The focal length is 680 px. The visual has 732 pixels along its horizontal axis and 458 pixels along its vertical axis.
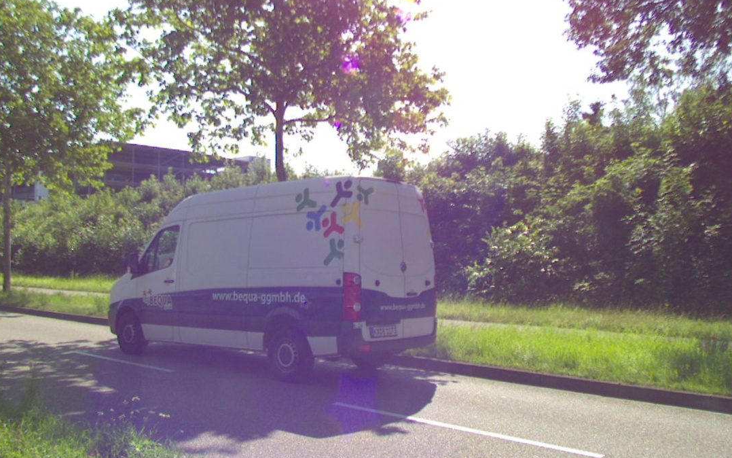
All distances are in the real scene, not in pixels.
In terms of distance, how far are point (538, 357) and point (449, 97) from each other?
20.4 feet

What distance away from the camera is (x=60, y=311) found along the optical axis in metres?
17.9

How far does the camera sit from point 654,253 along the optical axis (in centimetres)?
2218

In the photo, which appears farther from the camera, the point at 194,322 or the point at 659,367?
the point at 194,322

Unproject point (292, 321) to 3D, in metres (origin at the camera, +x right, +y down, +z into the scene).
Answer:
(-0.95, 1.15, 8.57)

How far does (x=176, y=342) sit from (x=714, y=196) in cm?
1718

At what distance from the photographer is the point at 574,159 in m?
27.9

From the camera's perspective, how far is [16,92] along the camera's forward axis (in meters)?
22.2

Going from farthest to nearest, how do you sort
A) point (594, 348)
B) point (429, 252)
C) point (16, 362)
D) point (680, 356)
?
point (594, 348) → point (680, 356) → point (16, 362) → point (429, 252)

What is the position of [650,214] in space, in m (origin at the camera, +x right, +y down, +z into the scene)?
(9.55, -0.48, 23.84)

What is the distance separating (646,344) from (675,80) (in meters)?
9.57

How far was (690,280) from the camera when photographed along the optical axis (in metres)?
20.3

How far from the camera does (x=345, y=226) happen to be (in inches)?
326

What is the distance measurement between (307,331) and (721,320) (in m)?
13.8

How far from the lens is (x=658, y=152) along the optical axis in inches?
1013

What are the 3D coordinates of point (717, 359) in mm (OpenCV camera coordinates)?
(4552, 1657, 9253)

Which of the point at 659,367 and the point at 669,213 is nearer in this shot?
the point at 659,367

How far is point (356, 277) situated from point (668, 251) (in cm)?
1538

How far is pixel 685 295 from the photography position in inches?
804

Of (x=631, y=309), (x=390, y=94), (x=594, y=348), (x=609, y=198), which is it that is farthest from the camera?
(x=609, y=198)

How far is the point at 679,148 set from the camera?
2524 centimetres

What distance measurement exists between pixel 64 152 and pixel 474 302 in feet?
59.4

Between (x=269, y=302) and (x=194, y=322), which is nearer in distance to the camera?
(x=269, y=302)
